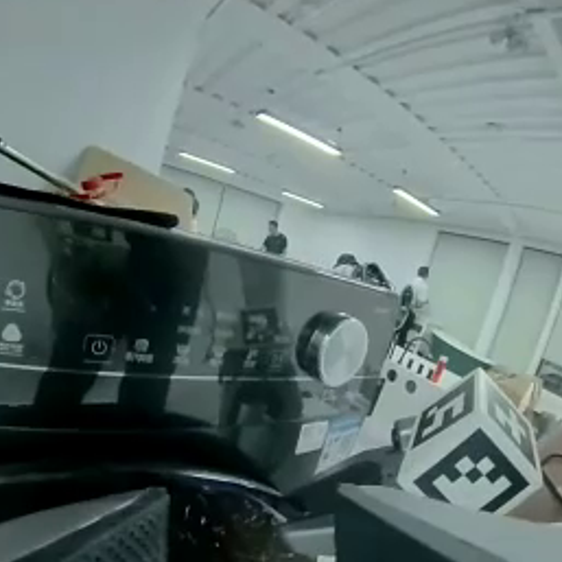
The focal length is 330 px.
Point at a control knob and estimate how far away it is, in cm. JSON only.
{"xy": [333, 348], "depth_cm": 27.8}
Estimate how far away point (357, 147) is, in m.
4.021
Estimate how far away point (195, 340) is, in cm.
22.2
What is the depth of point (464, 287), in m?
5.005
